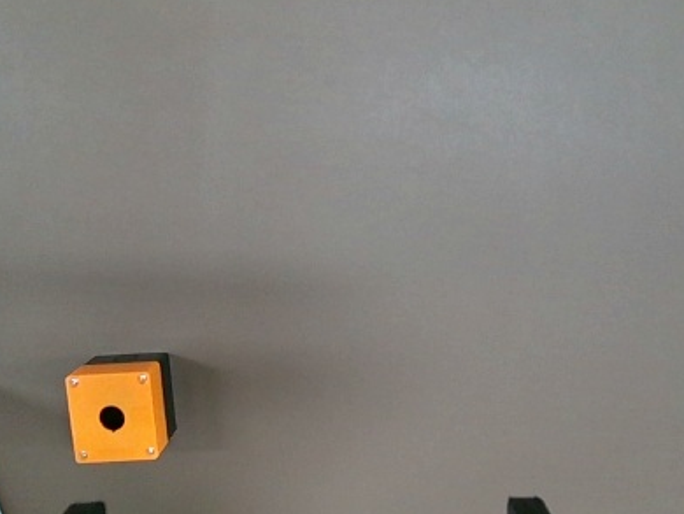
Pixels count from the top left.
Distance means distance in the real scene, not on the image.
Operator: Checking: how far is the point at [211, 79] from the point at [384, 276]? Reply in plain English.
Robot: The distance from the point at [211, 79] to the point at [384, 276] is 230 mm.
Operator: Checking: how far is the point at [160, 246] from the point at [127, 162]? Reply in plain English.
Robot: The distance from the point at [160, 246] to the point at [127, 162] is 80 mm.
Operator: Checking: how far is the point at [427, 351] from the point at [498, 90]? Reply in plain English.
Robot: The distance from the point at [427, 351] to the point at [498, 90] is 241 mm.
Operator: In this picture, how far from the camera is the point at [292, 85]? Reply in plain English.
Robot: From the lens, the point at [292, 85] is about 592 mm away.
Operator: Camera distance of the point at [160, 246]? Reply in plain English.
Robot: From the lens, the point at [160, 246] is about 613 mm away.
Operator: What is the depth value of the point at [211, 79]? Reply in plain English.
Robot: The camera sees the point at [211, 79] at a depth of 593 mm.
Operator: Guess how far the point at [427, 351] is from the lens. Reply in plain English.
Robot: From where the picture was taken, the point at [427, 351] is about 621 mm away.
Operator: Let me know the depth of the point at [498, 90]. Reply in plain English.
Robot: The point at [498, 90] sits 588 mm from the camera.
